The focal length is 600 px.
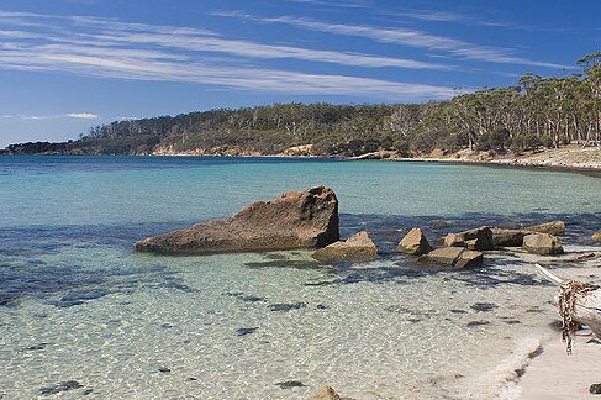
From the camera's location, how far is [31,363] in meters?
10.1

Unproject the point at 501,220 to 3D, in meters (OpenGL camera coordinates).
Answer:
(10.15, -1.03, -29.62)

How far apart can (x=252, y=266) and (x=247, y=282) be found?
2298 mm

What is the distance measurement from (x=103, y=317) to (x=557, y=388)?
29.7 feet

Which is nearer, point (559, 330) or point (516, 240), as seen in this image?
point (559, 330)

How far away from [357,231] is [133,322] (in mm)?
14942

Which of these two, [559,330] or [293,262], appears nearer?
[559,330]

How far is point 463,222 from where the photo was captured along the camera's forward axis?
2864 cm

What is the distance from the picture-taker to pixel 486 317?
1242 cm

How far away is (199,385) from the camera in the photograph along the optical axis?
29.7ft

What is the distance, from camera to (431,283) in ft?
51.8

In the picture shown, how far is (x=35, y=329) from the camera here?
12098 mm

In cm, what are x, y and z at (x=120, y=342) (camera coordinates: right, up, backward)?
(-330, -263, -1119)

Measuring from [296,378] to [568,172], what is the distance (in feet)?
239

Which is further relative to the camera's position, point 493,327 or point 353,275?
point 353,275

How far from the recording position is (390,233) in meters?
25.0

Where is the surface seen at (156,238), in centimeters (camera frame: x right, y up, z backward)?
(-499, -138, -2130)

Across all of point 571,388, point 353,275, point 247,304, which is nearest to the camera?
point 571,388

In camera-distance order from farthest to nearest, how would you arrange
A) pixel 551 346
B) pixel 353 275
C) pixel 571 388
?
1. pixel 353 275
2. pixel 551 346
3. pixel 571 388

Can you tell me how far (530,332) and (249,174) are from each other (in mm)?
69597

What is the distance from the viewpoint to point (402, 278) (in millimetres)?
16467

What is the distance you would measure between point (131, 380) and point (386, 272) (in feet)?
31.4

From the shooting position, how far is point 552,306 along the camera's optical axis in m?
13.2
